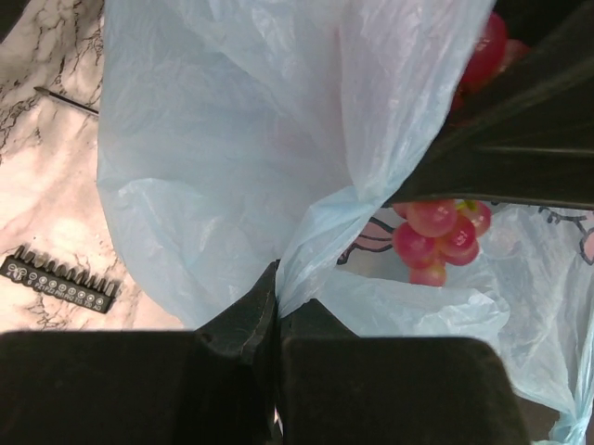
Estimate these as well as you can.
- distance camera the spot at (97, 80)
[inches]
= 10.6
- Does the camera see the spot at (485, 29) at a greater distance than the spot at (76, 231)? Return a boolean.
= false
- i need the depth for the spot at (126, 113)
[inches]
= 10.0
